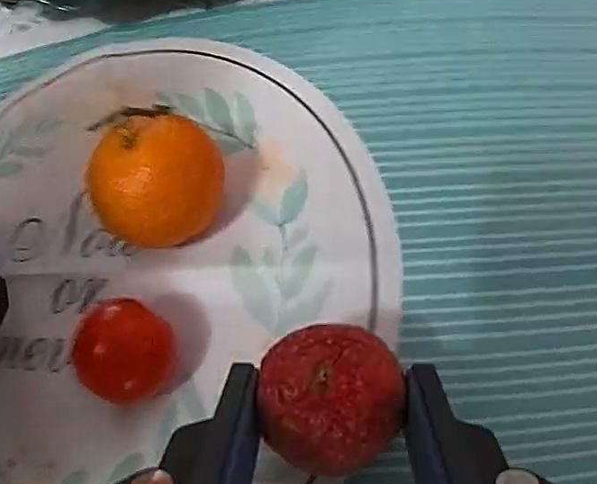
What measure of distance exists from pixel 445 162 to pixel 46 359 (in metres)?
0.14

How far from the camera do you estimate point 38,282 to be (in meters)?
0.17

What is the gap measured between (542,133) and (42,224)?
0.555ft

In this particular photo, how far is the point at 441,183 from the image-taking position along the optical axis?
0.16m

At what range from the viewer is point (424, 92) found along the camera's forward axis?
171 mm

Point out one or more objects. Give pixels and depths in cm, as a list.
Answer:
- white plate (330, 128): 17.1 cm

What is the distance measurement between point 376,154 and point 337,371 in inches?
3.14

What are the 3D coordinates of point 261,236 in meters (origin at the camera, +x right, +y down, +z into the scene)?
(-0.011, -0.002, 0.160)

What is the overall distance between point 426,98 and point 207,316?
96 millimetres

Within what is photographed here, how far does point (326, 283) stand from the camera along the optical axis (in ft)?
0.49

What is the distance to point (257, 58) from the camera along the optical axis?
19.0cm

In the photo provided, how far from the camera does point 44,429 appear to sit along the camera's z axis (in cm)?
14.8

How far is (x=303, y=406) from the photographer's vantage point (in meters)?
0.10

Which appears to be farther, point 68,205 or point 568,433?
point 68,205

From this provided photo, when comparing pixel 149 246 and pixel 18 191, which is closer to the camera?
pixel 149 246

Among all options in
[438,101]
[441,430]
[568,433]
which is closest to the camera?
[441,430]

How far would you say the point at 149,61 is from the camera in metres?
0.20

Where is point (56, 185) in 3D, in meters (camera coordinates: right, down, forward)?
(-0.088, -0.020, 0.184)
